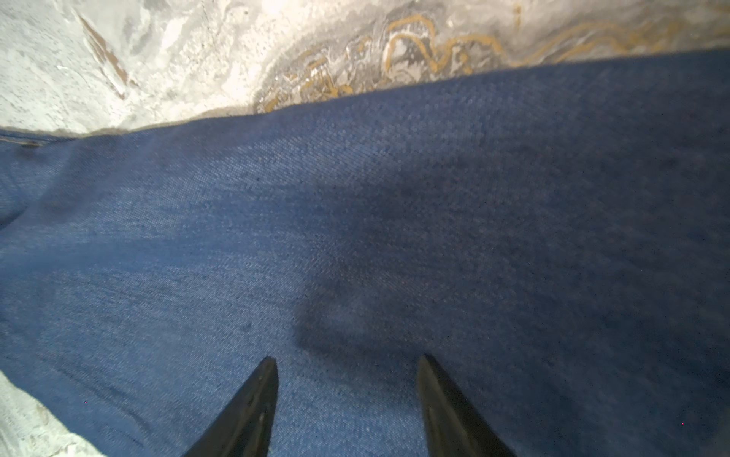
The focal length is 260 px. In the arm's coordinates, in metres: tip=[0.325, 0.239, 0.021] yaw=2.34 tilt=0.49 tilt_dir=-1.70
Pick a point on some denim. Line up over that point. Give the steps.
Denim: pixel (492, 221)
Going straight down, the gripper lands at: (357, 360)
Gap right in the image ≈ 0.047 m
Gap up in the image ≈ 0.053 m
Image right, in the arm's axes = (cos(yaw), sin(yaw)) = (cos(2.34), sin(2.34)) = (-0.696, 0.718)
Image up, in the arm's axes = (-sin(yaw), cos(yaw)) = (-0.718, -0.696)
Move = gap right × image right + gap up × image up = 0.047 × (-0.696, 0.718) + 0.053 × (-0.718, -0.696) = (-0.071, -0.003) m
New position = tip + move = (0.325, 0.239) + (-0.071, -0.003) = (0.254, 0.236) m
Length of the move = √((-0.071)² + (-0.003)²) = 0.071 m
Lined up before the move (within 0.02 m)? 0.071 ≥ 0.02, so no
